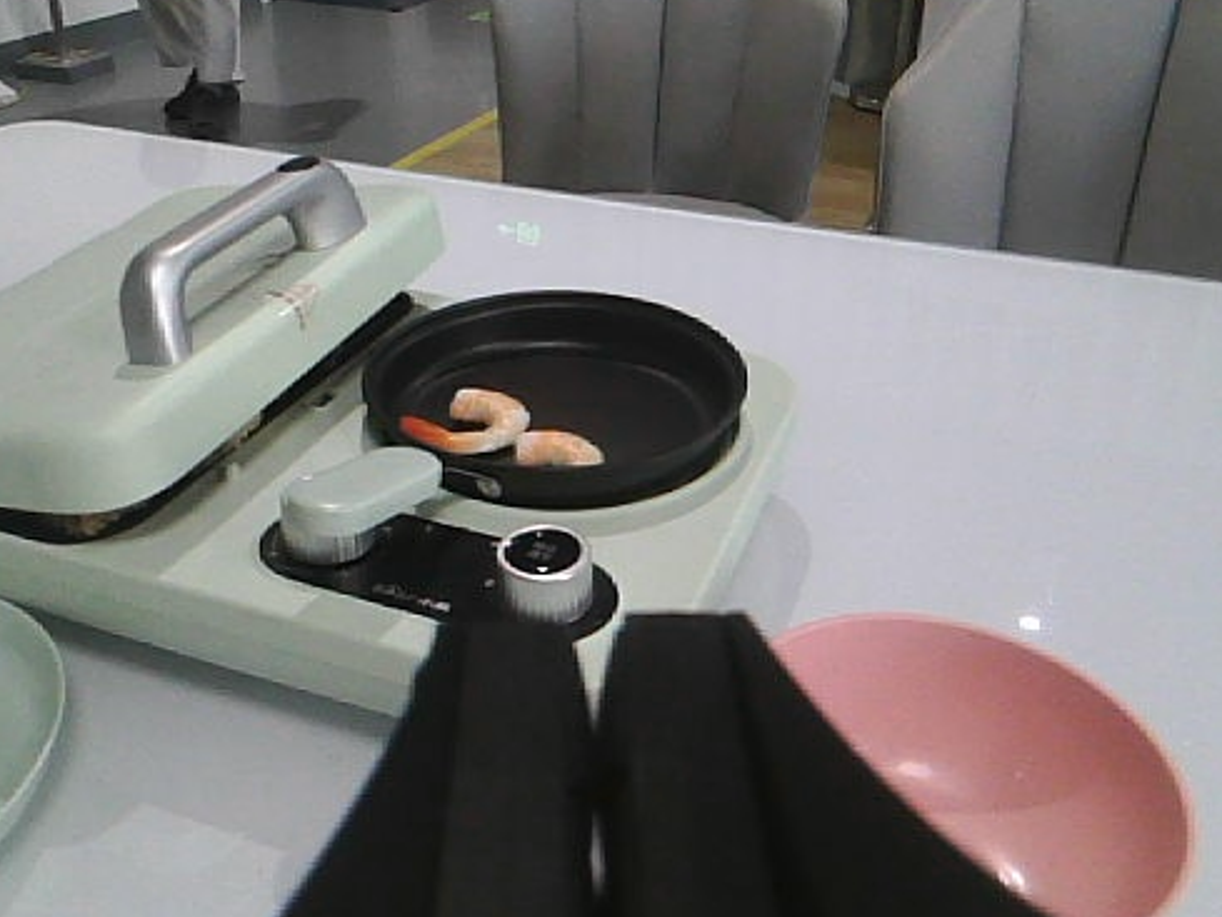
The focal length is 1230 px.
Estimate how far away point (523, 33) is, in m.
1.708
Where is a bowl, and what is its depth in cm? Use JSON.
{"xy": [1008, 750], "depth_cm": 39.3}
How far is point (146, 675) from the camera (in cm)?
46.9
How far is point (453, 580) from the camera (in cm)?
42.7
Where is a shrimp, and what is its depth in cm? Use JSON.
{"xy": [563, 451], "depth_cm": 49.3}
